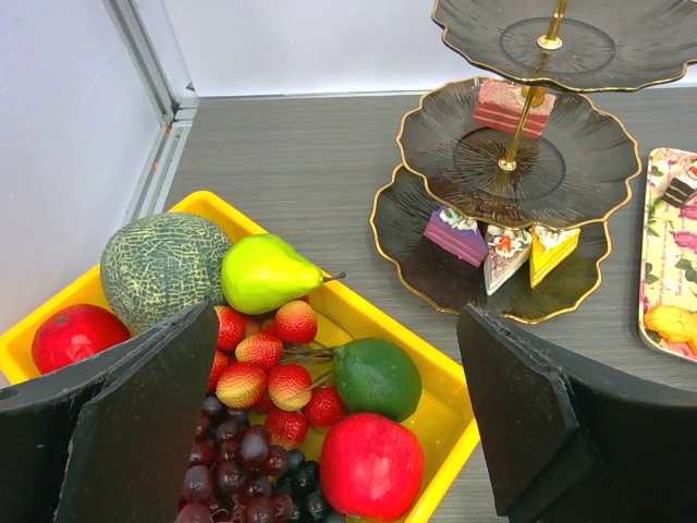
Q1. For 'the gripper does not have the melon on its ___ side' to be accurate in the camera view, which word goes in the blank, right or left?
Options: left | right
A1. right

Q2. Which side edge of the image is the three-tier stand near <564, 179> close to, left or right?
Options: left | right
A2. right

